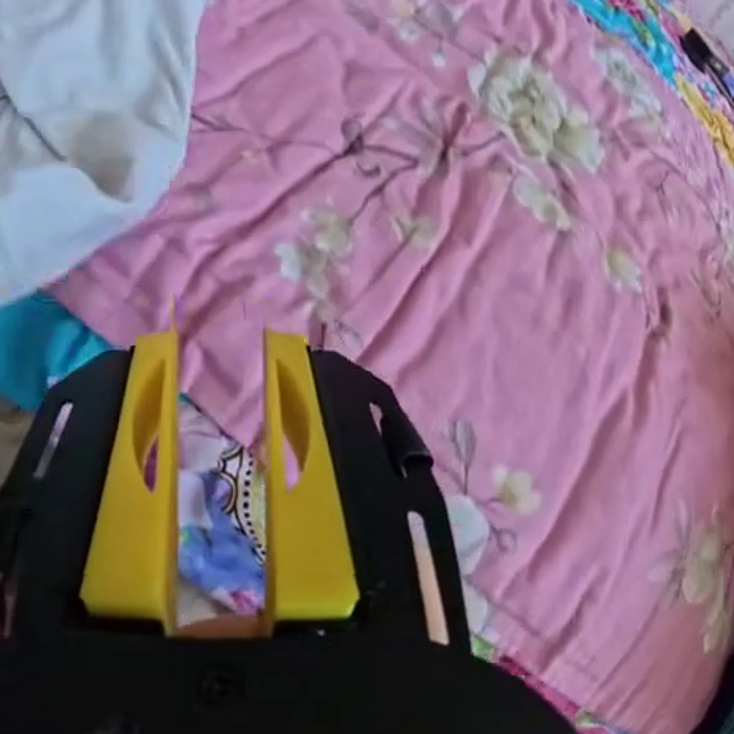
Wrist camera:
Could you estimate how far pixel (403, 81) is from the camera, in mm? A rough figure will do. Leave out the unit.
424
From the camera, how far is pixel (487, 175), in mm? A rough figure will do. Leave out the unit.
417
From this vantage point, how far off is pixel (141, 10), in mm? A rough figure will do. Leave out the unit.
290
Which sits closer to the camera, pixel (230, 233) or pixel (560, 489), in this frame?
pixel (230, 233)
